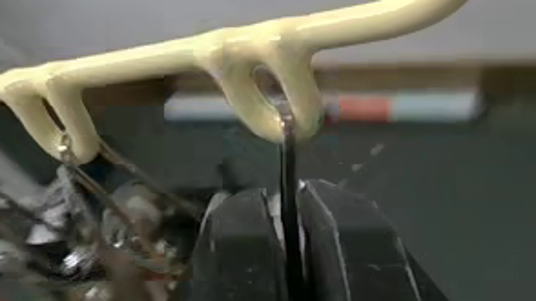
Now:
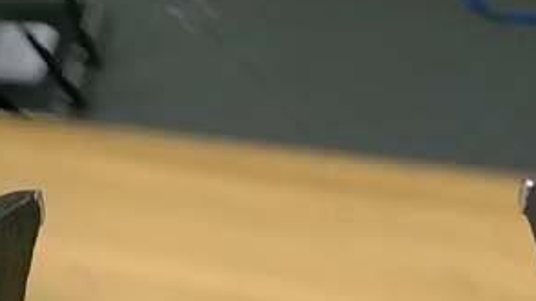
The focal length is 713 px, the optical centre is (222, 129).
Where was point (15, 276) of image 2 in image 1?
on the gripper
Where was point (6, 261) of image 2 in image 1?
on the gripper
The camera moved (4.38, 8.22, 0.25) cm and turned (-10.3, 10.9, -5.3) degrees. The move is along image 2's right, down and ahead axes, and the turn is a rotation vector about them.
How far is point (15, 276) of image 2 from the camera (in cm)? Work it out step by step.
Same point in image 1: it moves with the camera, so can't triangulate
Estimated depth ≈ 9.4 cm
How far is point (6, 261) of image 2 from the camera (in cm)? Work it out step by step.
Same point in image 1: it moves with the camera, so can't triangulate
Estimated depth ≈ 8.8 cm
